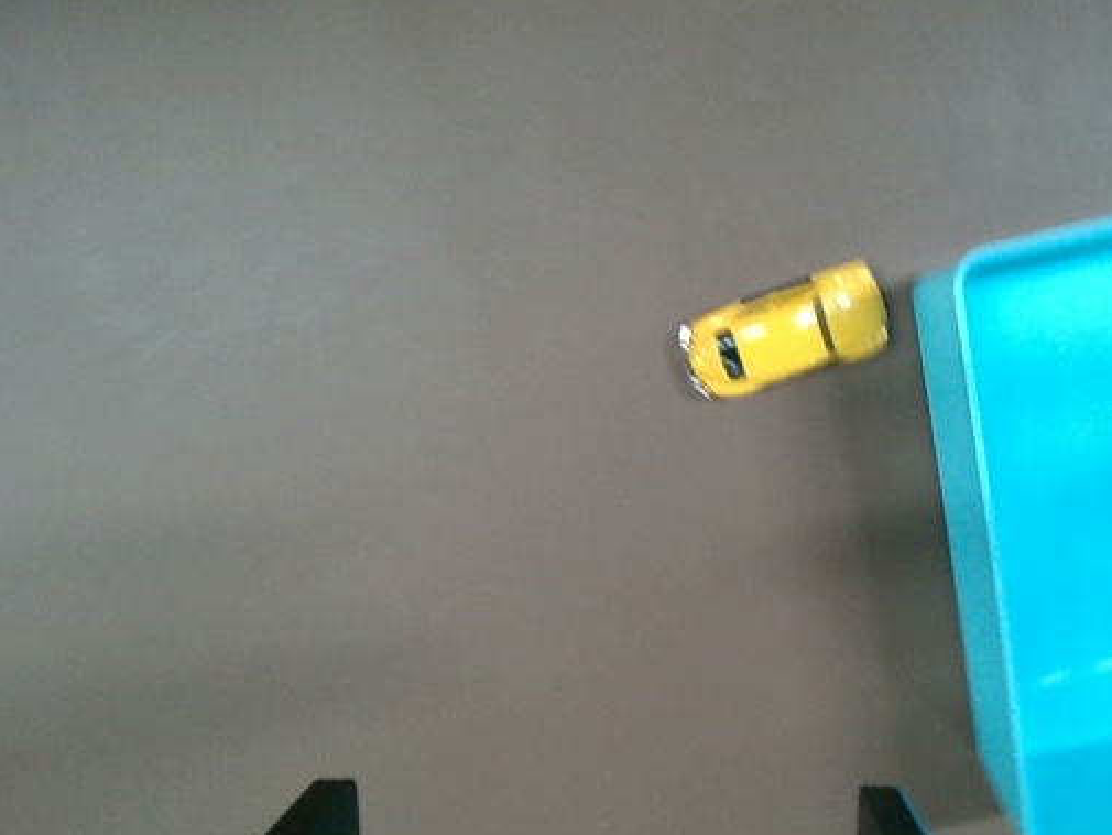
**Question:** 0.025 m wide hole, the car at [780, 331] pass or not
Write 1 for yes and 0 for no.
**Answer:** 0

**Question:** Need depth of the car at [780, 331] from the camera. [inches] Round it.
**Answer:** 17 in.

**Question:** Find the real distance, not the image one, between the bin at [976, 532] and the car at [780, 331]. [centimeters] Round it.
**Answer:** 14 cm.

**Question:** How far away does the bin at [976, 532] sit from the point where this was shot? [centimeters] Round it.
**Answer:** 42 cm.

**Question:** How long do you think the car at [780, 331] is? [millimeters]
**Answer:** 104 mm.

